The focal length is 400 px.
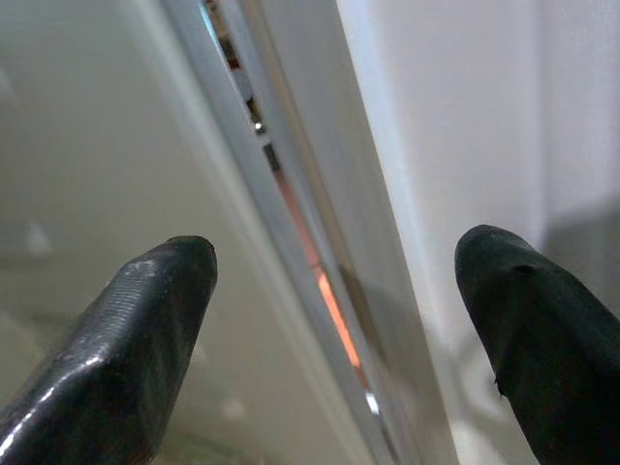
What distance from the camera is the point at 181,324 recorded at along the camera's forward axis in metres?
0.076

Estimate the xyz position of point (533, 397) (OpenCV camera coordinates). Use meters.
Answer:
(0.039, 0.029, 0.068)

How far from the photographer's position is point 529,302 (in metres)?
0.070

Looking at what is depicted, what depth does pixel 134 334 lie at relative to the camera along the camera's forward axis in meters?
0.061

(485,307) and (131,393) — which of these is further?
(485,307)

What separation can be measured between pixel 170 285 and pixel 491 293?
63 mm

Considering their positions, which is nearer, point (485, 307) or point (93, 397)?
point (93, 397)

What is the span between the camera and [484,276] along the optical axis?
0.081 metres

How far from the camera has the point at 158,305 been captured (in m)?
0.067

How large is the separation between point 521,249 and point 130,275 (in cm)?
7.5

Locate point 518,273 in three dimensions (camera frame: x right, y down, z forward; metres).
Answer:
(0.038, 0.008, 0.073)

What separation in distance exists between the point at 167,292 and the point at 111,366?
0.017 metres

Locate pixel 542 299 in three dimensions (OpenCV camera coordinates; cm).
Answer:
(4.0, 1.2, 6.8)

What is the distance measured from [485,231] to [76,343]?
0.277 ft

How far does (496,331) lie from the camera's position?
79 mm

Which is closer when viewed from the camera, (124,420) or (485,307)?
(124,420)

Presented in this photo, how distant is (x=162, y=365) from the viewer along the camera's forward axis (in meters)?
0.069

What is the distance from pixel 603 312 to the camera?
0.063 meters

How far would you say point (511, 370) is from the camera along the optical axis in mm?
74

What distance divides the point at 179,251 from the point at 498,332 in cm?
6.7
